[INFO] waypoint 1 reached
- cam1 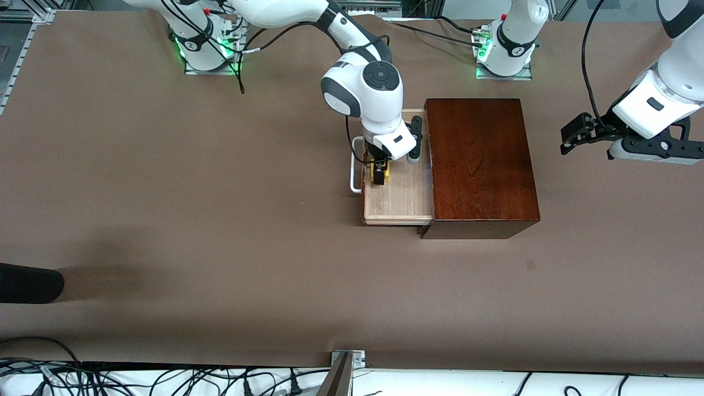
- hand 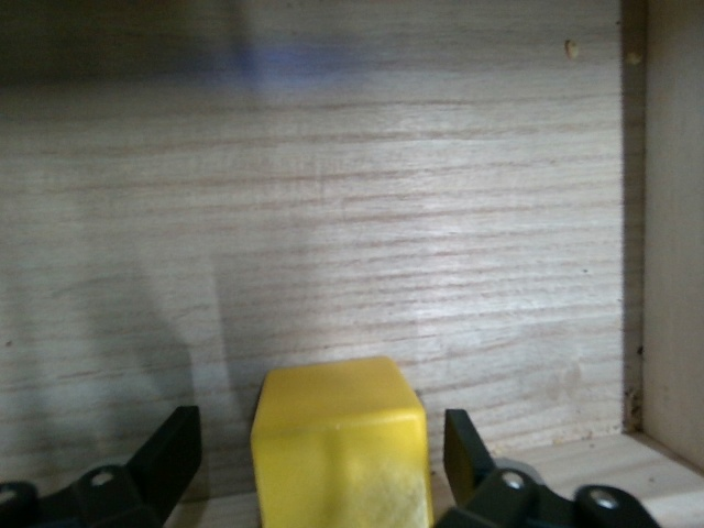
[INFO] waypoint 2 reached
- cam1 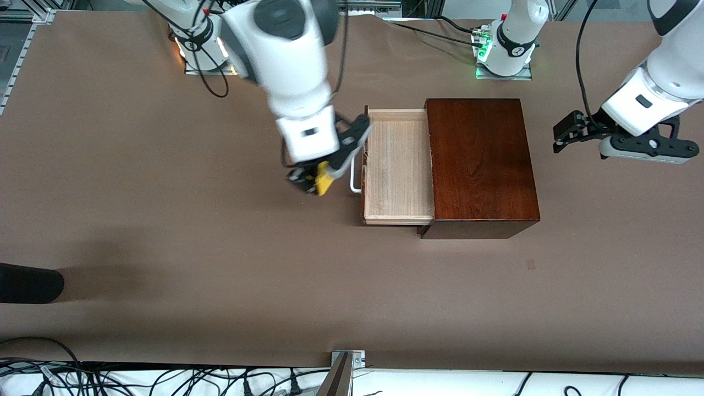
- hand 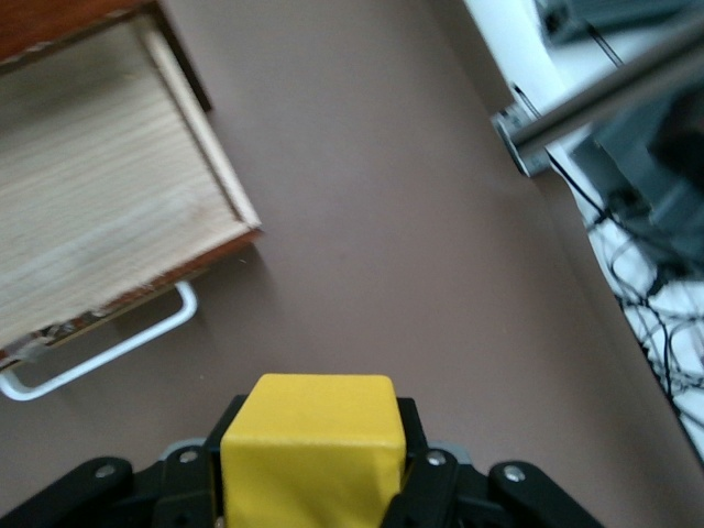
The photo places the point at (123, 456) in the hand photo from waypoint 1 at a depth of 15.6 centimetres.
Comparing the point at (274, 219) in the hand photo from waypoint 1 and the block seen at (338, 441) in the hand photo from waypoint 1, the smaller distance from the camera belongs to the block seen at (338, 441) in the hand photo from waypoint 1.
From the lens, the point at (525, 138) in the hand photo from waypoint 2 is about 52.1 centimetres away.
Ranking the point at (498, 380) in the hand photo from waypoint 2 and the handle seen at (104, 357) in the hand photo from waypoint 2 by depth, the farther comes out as the point at (498, 380) in the hand photo from waypoint 2.
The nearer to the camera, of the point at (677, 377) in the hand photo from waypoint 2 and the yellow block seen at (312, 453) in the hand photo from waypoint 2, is the yellow block seen at (312, 453) in the hand photo from waypoint 2.
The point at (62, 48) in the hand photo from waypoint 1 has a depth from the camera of 13.9 centimetres.
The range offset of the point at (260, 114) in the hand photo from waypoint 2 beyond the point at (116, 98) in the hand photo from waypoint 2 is 14.6 centimetres.
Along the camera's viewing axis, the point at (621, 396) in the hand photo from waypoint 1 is 18.0 centimetres out.
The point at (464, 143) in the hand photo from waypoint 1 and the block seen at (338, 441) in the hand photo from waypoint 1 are 11.3 centimetres apart.
